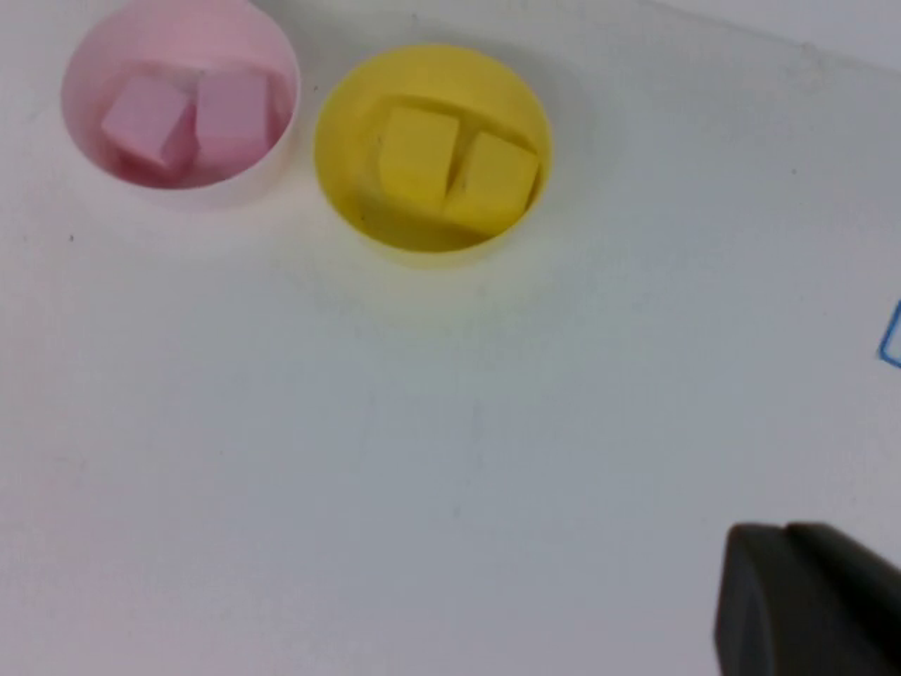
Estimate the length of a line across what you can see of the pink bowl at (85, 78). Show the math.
Actual span ≈ 11.9 cm
Edge pixels: (62, 95), (300, 95)
Apparent span = 300 − 62 = 238 px
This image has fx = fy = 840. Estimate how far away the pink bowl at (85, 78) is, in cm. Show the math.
Distance = focal length × actual span ÷ apparent span = 840 × 11.9 ÷ 238 = 42.0 cm
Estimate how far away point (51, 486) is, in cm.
41.9
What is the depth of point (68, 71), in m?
0.433
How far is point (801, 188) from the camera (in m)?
0.484
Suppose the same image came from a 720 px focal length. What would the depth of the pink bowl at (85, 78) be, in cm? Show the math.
Distance = focal length × actual span ÷ apparent span = 720 × 11.9 ÷ 238 = 36.0 cm
